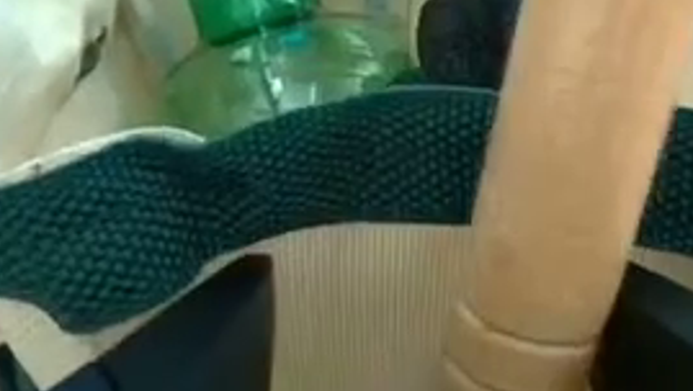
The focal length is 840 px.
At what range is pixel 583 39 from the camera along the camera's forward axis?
7.7cm

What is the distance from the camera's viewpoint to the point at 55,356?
108 mm

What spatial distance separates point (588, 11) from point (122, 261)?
6.1 cm

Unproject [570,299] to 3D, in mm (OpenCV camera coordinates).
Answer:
(23, 11, 86)

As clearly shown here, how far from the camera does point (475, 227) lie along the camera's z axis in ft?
0.29

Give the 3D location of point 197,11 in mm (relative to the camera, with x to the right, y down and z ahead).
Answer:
(-38, -47, 214)

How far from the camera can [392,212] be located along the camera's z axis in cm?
10.1

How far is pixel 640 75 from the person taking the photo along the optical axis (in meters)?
0.08

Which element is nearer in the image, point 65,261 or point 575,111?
point 575,111

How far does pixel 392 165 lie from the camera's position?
100 mm

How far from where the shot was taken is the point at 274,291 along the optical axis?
104 millimetres

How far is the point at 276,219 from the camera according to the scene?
0.10 metres

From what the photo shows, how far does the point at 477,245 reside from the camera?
0.09 metres

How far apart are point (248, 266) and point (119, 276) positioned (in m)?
0.02

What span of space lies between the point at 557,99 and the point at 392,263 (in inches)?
1.28

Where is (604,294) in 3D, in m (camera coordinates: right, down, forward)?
(0.027, 0.010, 0.087)

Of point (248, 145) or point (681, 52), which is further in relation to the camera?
point (248, 145)

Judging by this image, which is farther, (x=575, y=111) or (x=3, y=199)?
(x=3, y=199)
